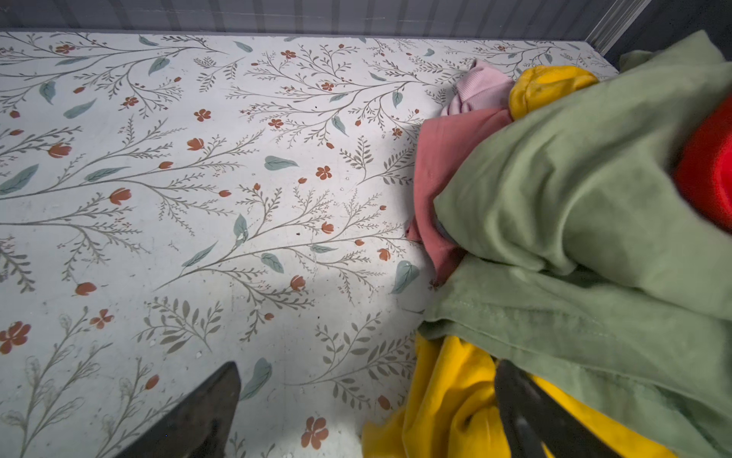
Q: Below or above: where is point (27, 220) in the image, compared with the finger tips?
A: above
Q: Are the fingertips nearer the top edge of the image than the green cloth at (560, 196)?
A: no
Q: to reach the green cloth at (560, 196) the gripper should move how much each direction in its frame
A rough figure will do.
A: right 0.11 metres, up 0.04 metres, forward 0.07 metres
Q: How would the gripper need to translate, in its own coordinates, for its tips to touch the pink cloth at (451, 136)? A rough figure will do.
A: right 0.08 metres, up 0.05 metres, forward 0.18 metres
